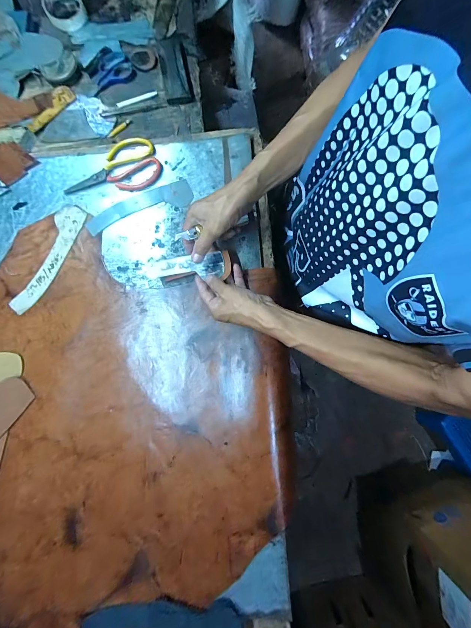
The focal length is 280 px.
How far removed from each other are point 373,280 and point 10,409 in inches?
22.31

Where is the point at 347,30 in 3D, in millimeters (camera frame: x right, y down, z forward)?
(499, -1254, 1111)

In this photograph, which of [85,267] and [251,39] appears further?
[251,39]

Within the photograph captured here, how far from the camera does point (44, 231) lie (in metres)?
0.52

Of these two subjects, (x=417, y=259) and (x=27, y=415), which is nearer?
(x=417, y=259)

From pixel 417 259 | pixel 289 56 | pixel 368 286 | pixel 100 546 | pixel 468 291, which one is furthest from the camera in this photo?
pixel 289 56

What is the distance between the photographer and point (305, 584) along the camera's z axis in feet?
3.94

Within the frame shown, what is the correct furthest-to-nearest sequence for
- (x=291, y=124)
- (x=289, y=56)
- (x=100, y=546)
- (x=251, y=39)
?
(x=289, y=56)
(x=251, y=39)
(x=100, y=546)
(x=291, y=124)

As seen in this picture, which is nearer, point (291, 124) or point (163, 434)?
point (291, 124)

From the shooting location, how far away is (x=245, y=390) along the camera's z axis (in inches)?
18.20

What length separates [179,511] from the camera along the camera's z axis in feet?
1.49

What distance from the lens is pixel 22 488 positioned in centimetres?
47.2

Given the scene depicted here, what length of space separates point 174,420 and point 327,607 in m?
1.19

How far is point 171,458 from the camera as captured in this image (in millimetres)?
466

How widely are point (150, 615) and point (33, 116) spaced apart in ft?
2.93

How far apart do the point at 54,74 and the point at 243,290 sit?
0.63 m

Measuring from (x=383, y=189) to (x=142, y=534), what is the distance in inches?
22.03

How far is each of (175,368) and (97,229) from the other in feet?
0.95

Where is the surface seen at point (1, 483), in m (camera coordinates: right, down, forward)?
(-0.354, 0.254, 0.472)

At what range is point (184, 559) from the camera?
445 mm

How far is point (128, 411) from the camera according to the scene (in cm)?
47.6

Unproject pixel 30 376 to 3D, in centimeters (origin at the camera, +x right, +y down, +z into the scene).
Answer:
(-33.0, 9.7, 48.7)

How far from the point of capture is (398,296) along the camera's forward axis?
253 millimetres
